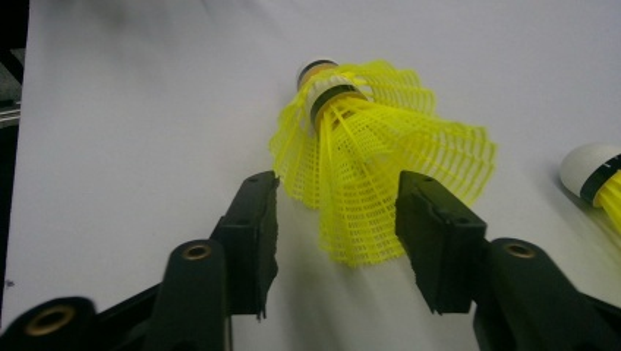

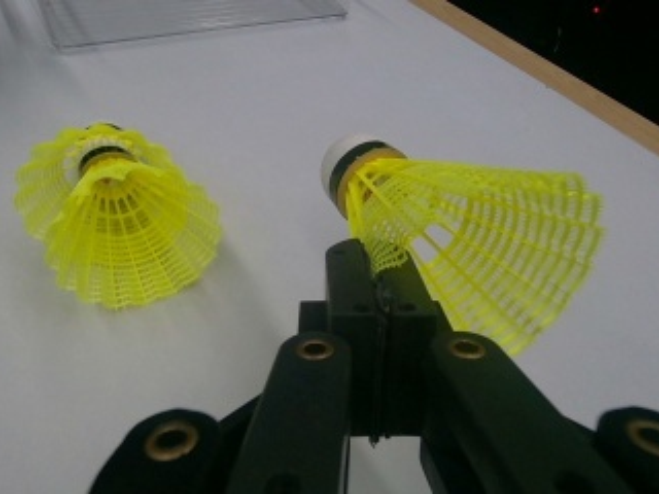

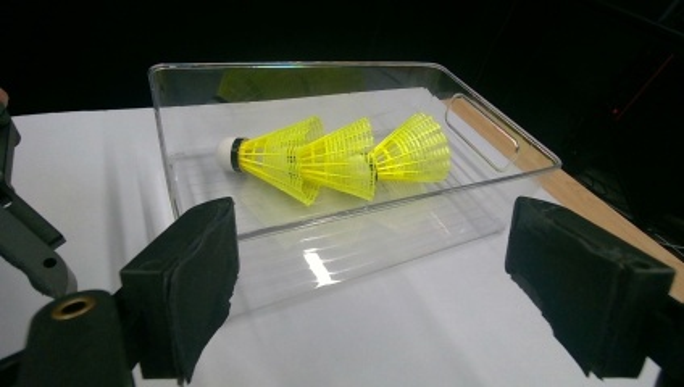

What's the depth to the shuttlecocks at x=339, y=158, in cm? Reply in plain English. The camera is 25.6 cm from the shuttlecocks at x=339, y=158.
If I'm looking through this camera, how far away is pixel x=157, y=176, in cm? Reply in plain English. 26.6 cm or so.
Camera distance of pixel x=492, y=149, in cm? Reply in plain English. Somewhere near 30.9 cm.
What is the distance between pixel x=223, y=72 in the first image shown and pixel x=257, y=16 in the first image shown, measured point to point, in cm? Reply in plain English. Around 7.0 cm.
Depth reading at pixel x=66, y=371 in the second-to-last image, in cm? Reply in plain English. Estimated at 16.8 cm.
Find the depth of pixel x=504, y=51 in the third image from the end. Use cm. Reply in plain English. Close to 22.9 cm.
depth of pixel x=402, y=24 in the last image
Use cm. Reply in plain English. Looks like 104.7 cm.
